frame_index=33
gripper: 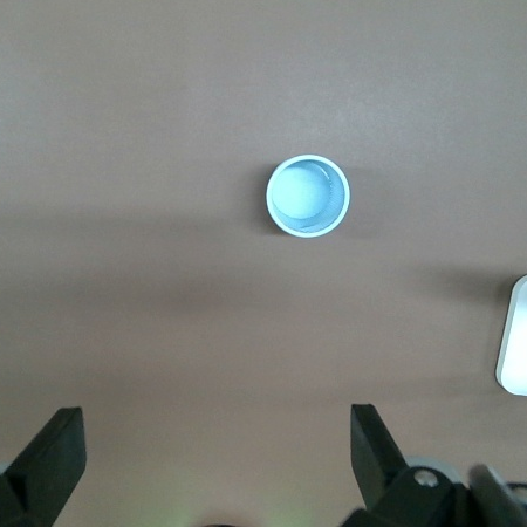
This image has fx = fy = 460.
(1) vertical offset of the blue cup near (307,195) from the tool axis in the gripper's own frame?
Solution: 77 mm up
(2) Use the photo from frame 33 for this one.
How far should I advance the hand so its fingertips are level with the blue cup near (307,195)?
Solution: 432 mm
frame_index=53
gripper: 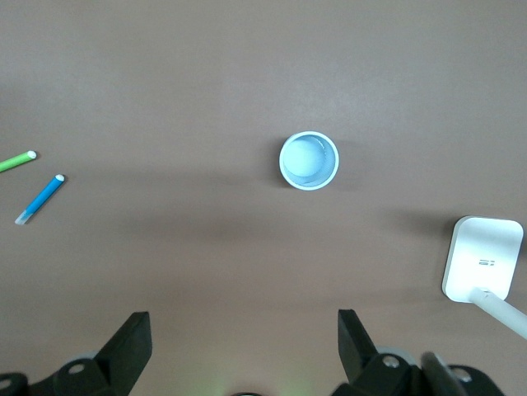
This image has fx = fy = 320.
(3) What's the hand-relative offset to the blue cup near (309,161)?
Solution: 94 mm to the right, then 80 mm up, then 425 mm forward
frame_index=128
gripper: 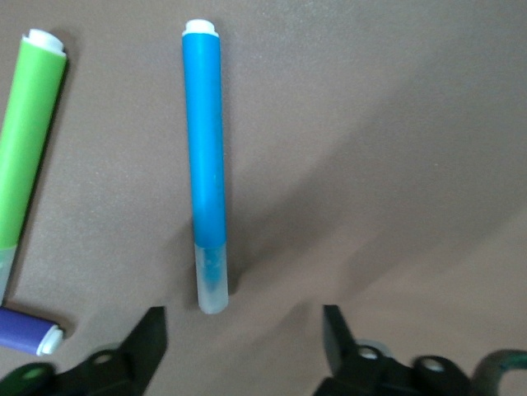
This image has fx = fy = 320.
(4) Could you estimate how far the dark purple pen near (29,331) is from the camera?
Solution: 155 mm
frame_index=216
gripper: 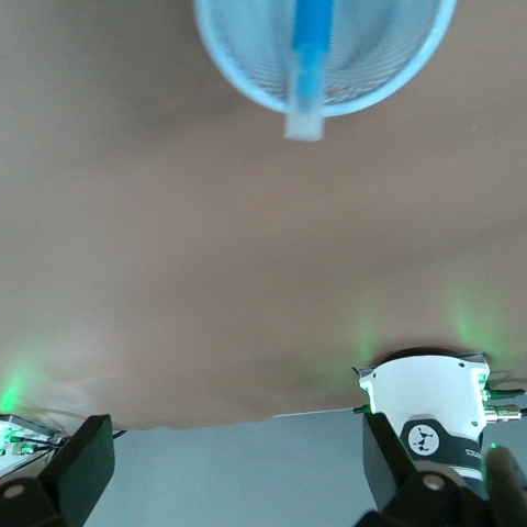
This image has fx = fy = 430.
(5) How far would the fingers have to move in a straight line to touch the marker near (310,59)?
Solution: 148 mm
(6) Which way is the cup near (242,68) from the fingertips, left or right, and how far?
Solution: 1 mm to the right
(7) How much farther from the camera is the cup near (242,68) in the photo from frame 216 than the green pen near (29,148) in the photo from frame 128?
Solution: 41 mm
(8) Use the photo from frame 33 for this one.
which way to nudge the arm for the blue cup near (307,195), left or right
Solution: right
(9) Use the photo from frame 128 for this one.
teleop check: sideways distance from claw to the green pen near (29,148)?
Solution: 91 mm to the left
